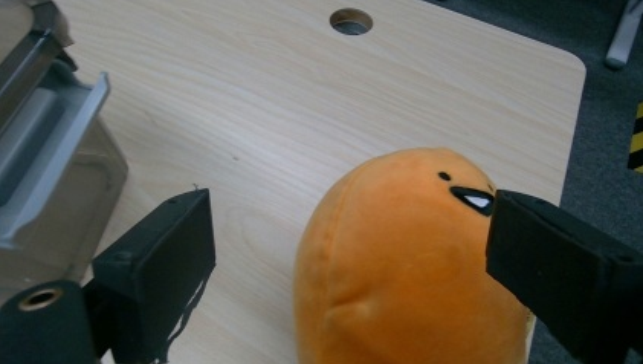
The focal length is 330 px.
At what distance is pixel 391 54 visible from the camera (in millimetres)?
352

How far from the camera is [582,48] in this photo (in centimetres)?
137.8

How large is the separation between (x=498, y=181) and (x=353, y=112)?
0.457 ft

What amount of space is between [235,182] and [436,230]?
17.8 cm

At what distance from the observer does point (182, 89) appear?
31.3 cm

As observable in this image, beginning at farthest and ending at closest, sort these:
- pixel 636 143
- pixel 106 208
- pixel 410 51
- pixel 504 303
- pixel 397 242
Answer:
pixel 636 143 → pixel 410 51 → pixel 106 208 → pixel 397 242 → pixel 504 303

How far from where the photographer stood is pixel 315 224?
166 millimetres

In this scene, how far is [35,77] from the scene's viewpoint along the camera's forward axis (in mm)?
148

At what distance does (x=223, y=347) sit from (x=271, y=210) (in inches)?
3.88

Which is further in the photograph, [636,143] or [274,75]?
[636,143]

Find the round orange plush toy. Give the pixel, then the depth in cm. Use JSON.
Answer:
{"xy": [403, 257], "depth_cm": 13.2}

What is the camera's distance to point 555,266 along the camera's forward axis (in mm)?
70

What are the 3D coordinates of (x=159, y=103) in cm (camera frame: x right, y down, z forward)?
(-14.9, -7.2, 30.4)

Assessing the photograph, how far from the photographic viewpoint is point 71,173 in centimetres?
19.8

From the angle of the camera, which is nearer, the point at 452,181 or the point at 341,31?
the point at 452,181

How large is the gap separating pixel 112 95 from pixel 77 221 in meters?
0.142

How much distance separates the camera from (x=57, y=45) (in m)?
0.157

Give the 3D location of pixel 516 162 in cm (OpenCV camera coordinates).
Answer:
(17.2, -1.7, 29.0)
